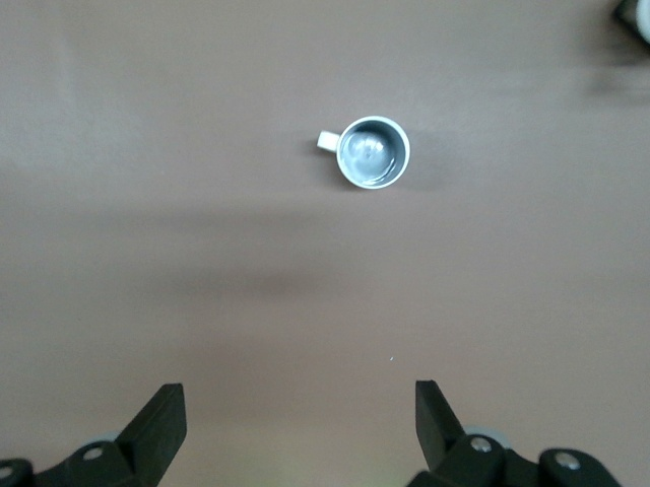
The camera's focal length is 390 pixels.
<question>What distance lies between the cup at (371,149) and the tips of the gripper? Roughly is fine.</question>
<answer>42 centimeters.</answer>
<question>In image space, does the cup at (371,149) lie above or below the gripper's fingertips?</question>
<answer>Above.</answer>
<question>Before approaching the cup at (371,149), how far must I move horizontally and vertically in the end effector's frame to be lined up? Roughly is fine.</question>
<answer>7 centimeters right / 15 centimeters up.</answer>
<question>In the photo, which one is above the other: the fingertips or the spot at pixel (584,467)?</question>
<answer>The fingertips.</answer>
